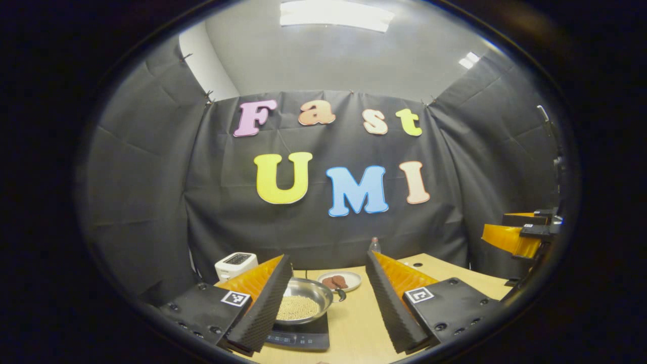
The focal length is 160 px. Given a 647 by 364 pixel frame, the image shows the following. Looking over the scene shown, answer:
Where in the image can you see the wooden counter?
(354, 323)

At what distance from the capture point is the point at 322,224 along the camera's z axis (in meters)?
0.92

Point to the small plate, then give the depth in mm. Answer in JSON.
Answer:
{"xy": [339, 281], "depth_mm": 654}

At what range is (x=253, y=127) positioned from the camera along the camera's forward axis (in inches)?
39.93

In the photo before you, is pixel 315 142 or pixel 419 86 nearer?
pixel 315 142

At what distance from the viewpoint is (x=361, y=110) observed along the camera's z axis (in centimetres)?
107.9

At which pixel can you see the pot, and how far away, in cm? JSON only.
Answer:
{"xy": [303, 301], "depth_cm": 44.8}

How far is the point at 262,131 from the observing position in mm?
1010

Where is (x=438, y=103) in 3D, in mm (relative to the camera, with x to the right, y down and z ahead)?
(1069, -858, 1014)

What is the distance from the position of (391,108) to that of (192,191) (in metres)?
1.67

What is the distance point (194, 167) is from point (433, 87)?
333.3cm

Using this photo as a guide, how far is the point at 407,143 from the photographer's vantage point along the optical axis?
41.80 inches

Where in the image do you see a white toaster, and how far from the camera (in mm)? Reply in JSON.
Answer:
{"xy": [236, 264], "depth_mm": 538}

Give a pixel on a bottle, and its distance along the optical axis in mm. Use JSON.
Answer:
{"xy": [374, 245], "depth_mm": 772}

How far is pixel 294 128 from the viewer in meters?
1.03

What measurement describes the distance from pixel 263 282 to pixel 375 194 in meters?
0.95

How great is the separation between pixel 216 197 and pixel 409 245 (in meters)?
1.30

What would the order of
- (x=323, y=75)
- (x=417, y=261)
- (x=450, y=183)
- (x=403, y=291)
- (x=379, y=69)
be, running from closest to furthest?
(x=403, y=291) < (x=417, y=261) < (x=450, y=183) < (x=379, y=69) < (x=323, y=75)

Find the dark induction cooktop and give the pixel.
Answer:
[301, 337]

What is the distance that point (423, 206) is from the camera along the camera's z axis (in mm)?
943

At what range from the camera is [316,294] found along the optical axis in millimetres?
468

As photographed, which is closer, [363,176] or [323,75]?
[363,176]

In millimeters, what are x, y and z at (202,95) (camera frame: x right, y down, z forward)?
(-1127, -955, 951)
